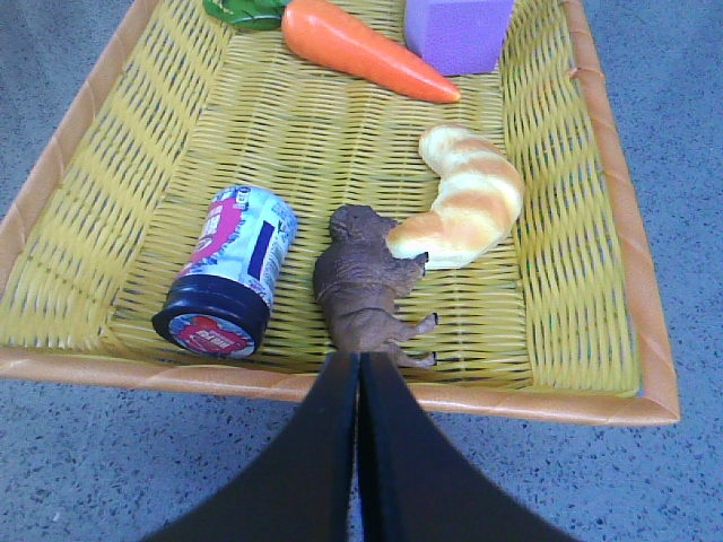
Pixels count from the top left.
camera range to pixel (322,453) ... 3.0 inches
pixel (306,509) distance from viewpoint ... 2.4 inches
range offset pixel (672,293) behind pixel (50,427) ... 2.7 inches
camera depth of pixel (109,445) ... 10.5 inches
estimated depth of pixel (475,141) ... 13.2 inches
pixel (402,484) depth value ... 2.7 inches
